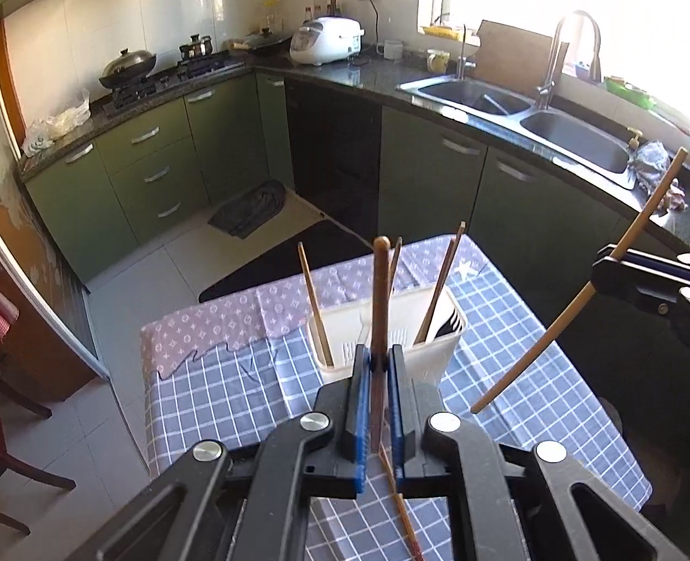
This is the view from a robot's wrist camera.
From the camera, how far is the spot at pixel (608, 97), in inches? Tell me briefly.
Roughly 32.5in.

From the camera, how far is the spot at pixel (218, 275), in inches? Tell me briefly.
Roughly 61.8in.

From the camera, how far is the spot at pixel (117, 467), in inches? Tell me briefly.
Roughly 36.6in.

From the camera, how far is the spot at pixel (253, 161), in inches? Tell me briefly.
Roughly 72.3in.

From the camera, how far is the spot at pixel (338, 539), in inches? Tell me briefly.
Roughly 11.8in.

From the camera, how far is the spot at pixel (502, 367), in inches? Tell me briefly.
Roughly 17.1in.

the depth at the spot at pixel (85, 245), in inches? Tell me briefly.
The depth is 53.2in.

